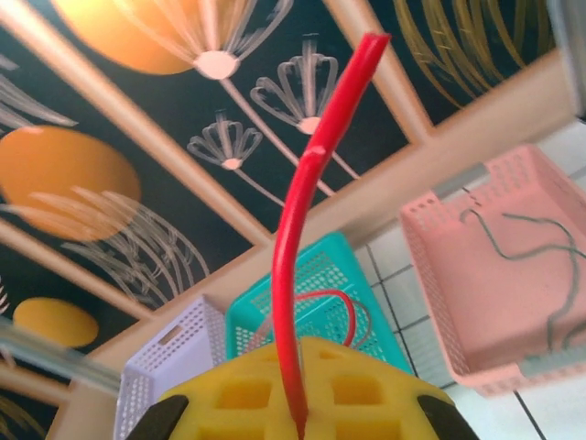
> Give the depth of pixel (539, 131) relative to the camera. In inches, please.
24.4in
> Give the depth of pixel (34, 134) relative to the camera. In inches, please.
21.8in
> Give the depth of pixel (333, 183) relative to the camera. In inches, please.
25.8in
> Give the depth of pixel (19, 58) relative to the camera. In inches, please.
19.3in
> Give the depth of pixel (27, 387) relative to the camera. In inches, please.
31.6in
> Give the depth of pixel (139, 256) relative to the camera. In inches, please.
28.4in
